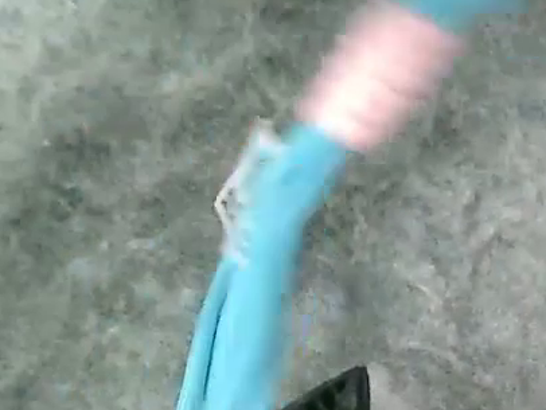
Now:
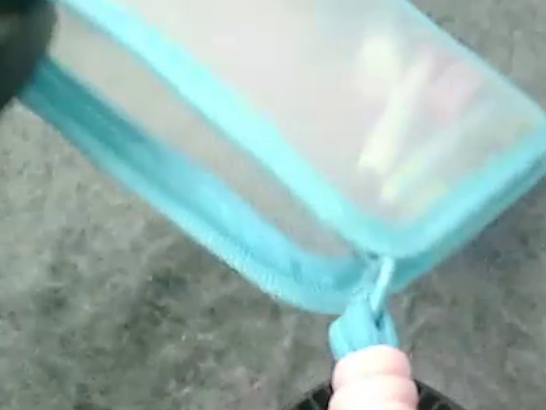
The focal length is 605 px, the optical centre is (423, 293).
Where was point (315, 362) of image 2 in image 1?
[316, 291]
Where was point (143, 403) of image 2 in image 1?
[47, 348]
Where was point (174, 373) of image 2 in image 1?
[93, 301]
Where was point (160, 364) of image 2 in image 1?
[72, 287]
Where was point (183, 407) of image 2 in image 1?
[109, 357]
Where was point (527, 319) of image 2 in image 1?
out of view
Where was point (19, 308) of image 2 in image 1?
out of view
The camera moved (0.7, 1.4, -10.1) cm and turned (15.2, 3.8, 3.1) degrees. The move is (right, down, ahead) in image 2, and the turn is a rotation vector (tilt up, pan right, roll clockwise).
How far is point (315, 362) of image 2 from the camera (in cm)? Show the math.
Same point in image 1: (316, 291)
Lens distortion: small
Without the rotation = (316, 291) rotated by (-15.2, -3.8, -3.1) degrees = (274, 464)
Shift in y = 464 - 362 = 102 px
Pixels from centre = 464 - 293 = 171 px
Depth = (focal length * move down - pixels from centre * move ahead) / shift = (605 * 1.4 - 171 * (-10.1)) / 102 = (847 - (-1727.1)) / 102 = 2574.1 / 102 = 25.2 cm
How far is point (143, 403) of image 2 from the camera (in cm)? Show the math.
Same point in image 1: (47, 348)
Lens distortion: small
Without the rotation = (47, 348) rotated by (-15.2, -3.8, -3.1) degrees = (-32, 549)
Shift in x = -32 - 143 = -175 px
Pixels from centre = -32 - 423 = -455 px
Depth = (focal length * move right - pixels from centre * move ahead) / shift = (605 * 0.7 - (-455) * (-10.1)) / (-175) = (423.5 - 4595.5) / (-175) = -4172 / (-175) = 23.8 cm
